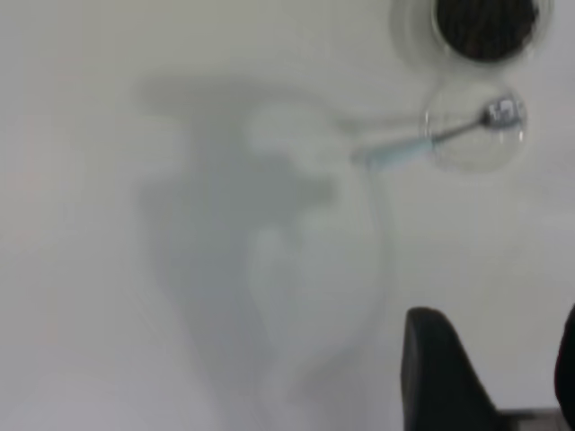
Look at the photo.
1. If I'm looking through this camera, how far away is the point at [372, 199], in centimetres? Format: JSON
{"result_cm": 50.0}
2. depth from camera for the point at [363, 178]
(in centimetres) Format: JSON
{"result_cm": 49.7}
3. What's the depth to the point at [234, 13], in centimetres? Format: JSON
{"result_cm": 46.8}
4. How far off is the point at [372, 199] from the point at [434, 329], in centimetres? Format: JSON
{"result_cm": 39.4}
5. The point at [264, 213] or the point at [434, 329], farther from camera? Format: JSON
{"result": "point at [264, 213]"}
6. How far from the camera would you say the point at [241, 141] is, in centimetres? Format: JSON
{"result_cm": 48.6}
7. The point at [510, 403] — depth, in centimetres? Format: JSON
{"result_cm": 53.9}
